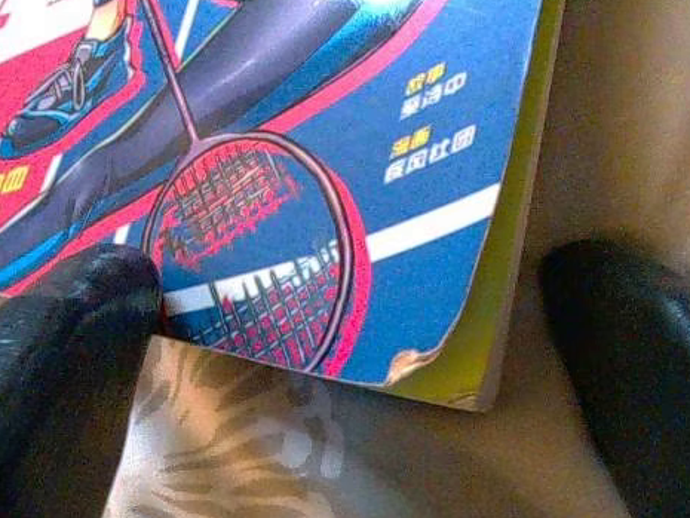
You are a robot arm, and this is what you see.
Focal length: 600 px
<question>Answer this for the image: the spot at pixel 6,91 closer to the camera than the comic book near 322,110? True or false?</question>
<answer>False.</answer>
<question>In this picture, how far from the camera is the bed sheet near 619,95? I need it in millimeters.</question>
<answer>95</answer>
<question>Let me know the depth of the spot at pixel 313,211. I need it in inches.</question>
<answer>3.6</answer>
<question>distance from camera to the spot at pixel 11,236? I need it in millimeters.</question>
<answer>128</answer>
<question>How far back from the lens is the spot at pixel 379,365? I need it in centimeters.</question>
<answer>7.9</answer>
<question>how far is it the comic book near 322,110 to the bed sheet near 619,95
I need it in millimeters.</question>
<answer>48</answer>
